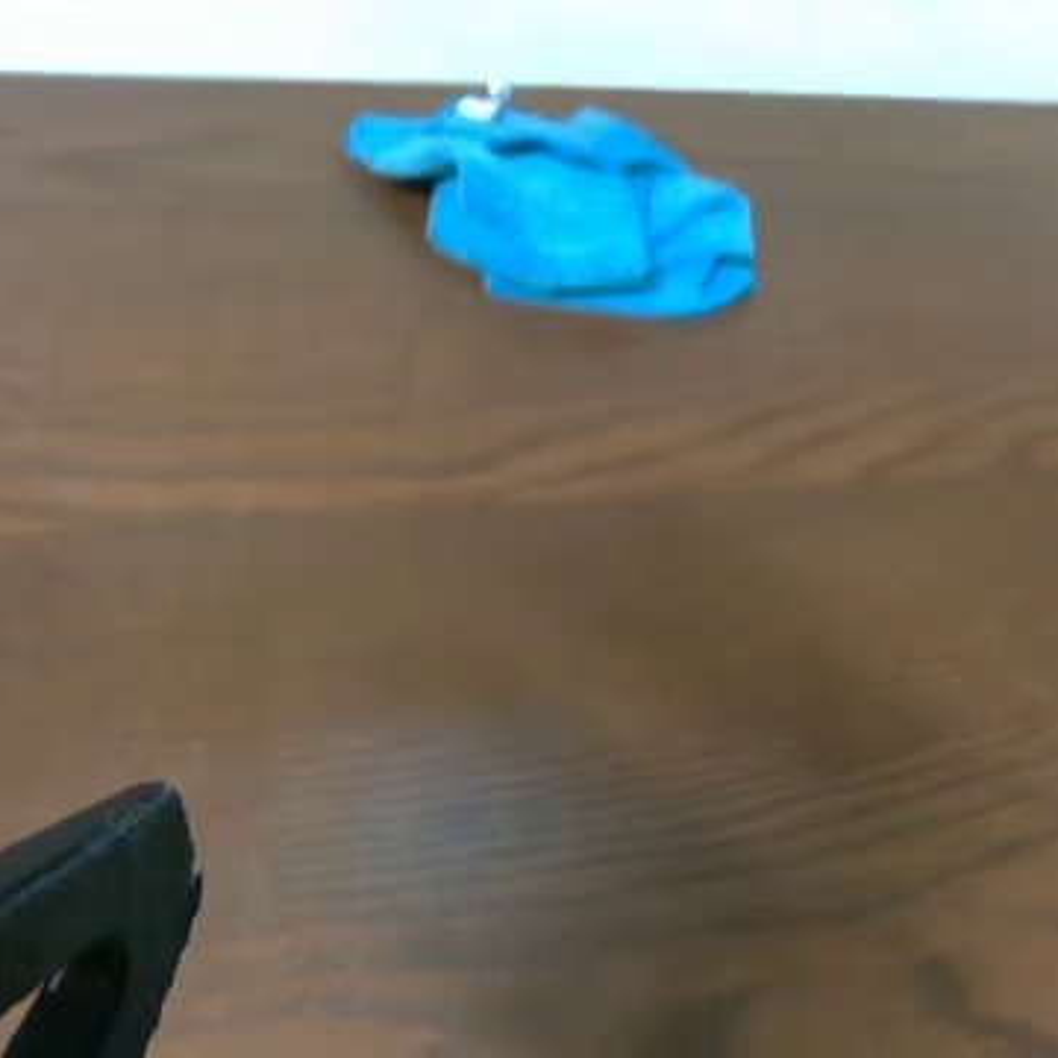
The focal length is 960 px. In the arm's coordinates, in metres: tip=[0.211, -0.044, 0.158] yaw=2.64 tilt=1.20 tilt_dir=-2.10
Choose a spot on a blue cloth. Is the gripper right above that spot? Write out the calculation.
Blue cloth: pixel (574, 210)
Going straight down, the gripper lands: below the picture
Offset right in the picture ~ -0.025 m
Offset up in the picture ~ 0.352 m
Picture right, in the arm's axes = (cos(yaw), sin(yaw)) = (cos(2.64), sin(2.64)) = (-0.877, 0.481)
Picture up, in the arm's axes = (-sin(yaw), cos(yaw)) = (-0.481, -0.877)
Move = offset right * picture right + offset up * picture up = -0.025 * (-0.877, 0.481) + 0.352 * (-0.481, -0.877) = (-0.147, -0.321) m
New position = tip + move = (0.211, -0.044) + (-0.147, -0.321) = (0.064, -0.365) m
Length of the move = sqrt((-0.147)**2 + (-0.321)**2) = 0.353 m
Lined up (within 0.02 m)? 0.353 >= 0.02, so no
